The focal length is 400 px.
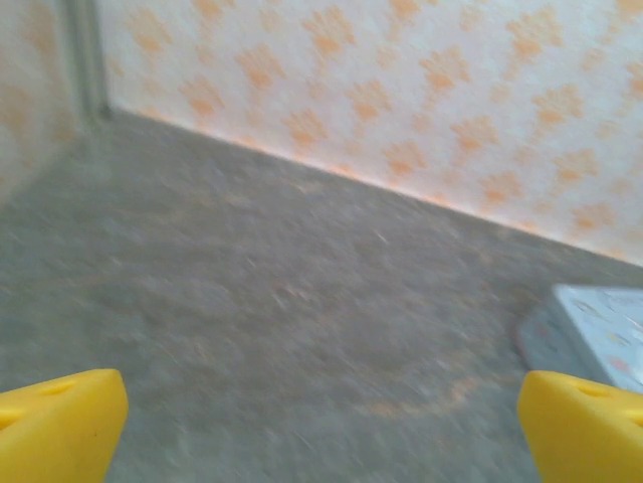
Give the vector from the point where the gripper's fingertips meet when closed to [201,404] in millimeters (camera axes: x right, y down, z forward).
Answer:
(-86, 85, 197)

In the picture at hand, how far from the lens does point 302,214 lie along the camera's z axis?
467 millimetres

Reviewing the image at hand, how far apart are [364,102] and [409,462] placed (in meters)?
0.400

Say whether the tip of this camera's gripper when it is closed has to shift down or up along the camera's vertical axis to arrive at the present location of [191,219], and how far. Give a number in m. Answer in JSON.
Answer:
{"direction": "up", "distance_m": 0.059}

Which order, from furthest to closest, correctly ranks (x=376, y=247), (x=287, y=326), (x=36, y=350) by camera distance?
1. (x=376, y=247)
2. (x=287, y=326)
3. (x=36, y=350)

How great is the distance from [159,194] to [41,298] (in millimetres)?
159

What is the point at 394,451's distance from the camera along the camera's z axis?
30.1 centimetres

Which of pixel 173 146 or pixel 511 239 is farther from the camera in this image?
pixel 511 239

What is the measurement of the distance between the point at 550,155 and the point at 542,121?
5.2 cm

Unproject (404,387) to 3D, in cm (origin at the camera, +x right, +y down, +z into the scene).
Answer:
(7.6, 12.6, 34.1)

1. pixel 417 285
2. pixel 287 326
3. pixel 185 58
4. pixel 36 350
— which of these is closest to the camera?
pixel 36 350

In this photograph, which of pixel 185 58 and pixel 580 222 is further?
pixel 580 222

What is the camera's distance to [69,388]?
0.079 m

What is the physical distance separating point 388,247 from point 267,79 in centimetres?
25.9

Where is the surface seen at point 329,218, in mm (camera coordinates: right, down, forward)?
(15, -28, 474)

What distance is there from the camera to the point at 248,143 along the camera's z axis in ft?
1.803

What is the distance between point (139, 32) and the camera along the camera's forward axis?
48.5 cm

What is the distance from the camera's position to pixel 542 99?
467mm

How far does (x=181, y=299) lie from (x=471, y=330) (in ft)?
0.942

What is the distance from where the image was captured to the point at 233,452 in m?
0.273

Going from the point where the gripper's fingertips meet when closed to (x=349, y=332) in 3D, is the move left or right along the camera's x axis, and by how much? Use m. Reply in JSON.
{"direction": "right", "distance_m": 0.029}

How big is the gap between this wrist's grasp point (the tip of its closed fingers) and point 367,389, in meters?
0.257

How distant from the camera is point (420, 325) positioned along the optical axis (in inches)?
15.48

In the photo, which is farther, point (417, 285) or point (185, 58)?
point (185, 58)

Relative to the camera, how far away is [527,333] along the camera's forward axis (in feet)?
1.278

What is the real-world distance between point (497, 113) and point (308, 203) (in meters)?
0.259

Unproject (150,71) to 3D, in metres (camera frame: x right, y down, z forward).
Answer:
(-0.219, -0.224, 0.515)
